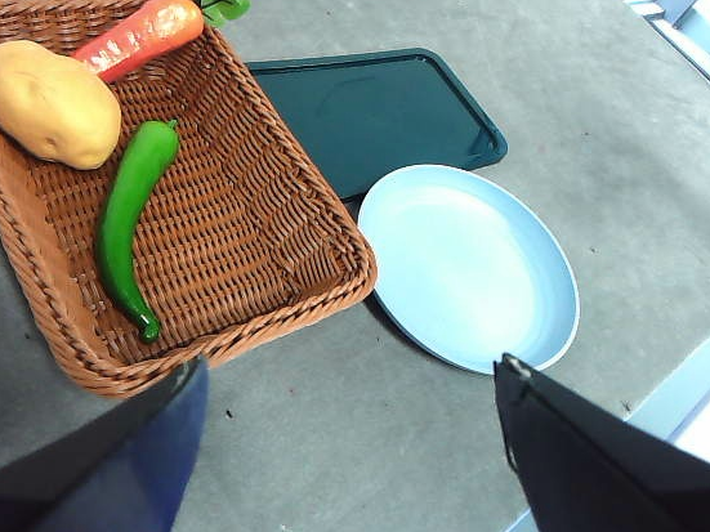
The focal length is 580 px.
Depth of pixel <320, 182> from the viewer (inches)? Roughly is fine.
16 in
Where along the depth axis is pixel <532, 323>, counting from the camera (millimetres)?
483 mm
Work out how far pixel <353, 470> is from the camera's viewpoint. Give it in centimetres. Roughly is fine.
37 cm
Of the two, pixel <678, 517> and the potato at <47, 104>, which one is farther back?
the potato at <47, 104>
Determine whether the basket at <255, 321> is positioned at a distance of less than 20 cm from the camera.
no
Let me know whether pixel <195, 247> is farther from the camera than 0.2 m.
yes
